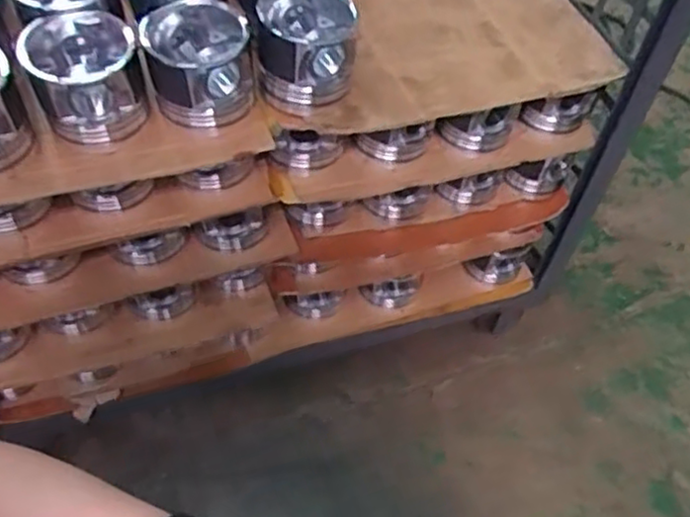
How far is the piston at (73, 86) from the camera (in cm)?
72.7
